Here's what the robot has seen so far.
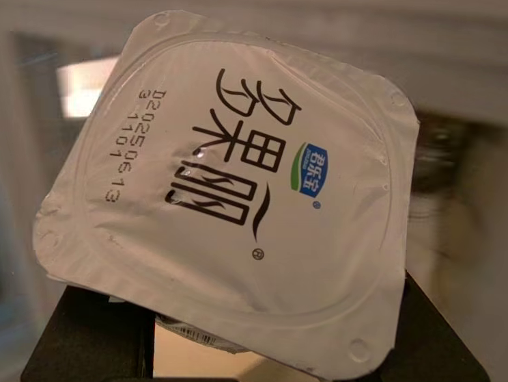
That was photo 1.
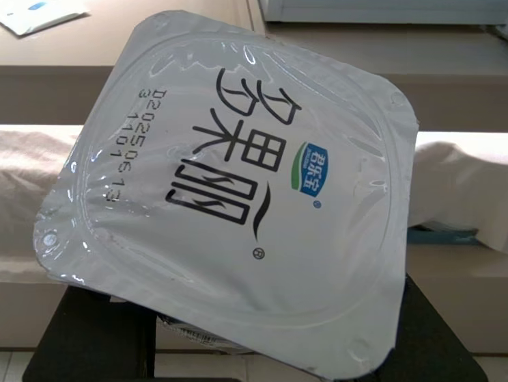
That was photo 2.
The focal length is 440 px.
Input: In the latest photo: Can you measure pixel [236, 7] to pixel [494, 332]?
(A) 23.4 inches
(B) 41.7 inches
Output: B
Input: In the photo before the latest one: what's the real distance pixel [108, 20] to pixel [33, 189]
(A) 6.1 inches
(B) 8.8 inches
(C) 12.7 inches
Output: A
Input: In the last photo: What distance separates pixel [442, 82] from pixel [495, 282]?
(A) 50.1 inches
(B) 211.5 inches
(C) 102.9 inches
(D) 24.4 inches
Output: D
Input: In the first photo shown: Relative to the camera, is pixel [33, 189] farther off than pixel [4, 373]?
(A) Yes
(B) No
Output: B
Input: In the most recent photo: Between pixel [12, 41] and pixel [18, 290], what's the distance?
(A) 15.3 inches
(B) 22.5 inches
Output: B
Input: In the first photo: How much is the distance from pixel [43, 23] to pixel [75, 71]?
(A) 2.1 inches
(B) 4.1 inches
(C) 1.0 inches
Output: A
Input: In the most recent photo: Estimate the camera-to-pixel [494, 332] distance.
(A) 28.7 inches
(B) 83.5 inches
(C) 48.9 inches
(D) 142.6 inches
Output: C
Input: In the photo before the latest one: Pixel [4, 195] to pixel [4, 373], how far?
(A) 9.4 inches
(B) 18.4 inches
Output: A
